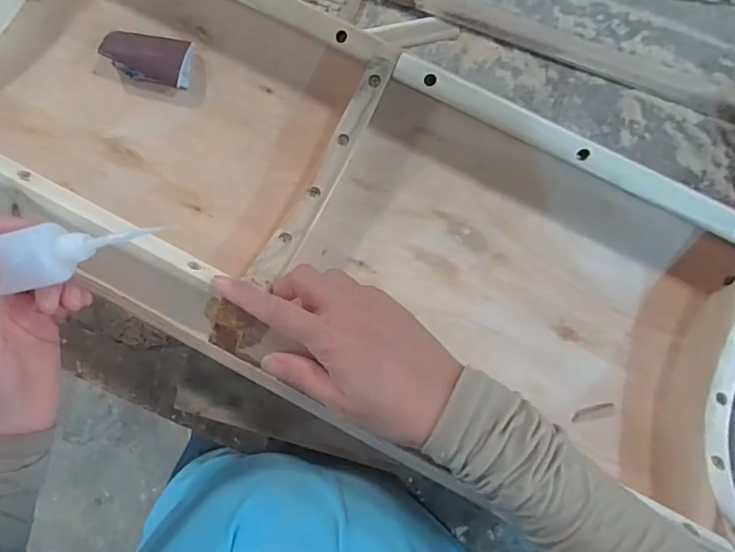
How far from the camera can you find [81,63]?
43.8cm

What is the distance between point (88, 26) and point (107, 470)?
1109mm

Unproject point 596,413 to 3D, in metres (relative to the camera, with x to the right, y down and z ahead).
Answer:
(0.174, 0.108, 0.449)

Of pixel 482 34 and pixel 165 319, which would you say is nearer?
pixel 165 319

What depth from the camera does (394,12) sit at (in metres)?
0.50

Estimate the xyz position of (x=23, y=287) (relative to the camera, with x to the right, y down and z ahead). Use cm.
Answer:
(-18.9, 0.7, 25.5)

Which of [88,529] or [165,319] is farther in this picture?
[88,529]

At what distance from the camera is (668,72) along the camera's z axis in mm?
527

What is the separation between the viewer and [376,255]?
0.45 m

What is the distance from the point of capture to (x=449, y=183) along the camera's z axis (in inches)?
18.84

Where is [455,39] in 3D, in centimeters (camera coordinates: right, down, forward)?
(7.8, -22.2, 50.1)

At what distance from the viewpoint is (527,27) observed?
511 mm

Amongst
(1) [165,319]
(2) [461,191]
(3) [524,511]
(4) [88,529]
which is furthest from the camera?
(4) [88,529]

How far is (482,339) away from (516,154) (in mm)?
162

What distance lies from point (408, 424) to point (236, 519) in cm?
13.8

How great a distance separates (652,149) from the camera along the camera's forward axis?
1.700 feet

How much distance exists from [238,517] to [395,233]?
0.26 m

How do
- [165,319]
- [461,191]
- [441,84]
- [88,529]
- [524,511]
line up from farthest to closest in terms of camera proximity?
[88,529] > [461,191] > [441,84] > [165,319] > [524,511]

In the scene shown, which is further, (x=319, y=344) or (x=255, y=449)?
(x=255, y=449)

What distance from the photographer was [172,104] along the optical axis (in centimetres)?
44.6

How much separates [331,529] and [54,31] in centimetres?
48.7

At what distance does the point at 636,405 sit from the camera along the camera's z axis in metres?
0.48

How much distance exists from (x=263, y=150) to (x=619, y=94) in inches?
13.08
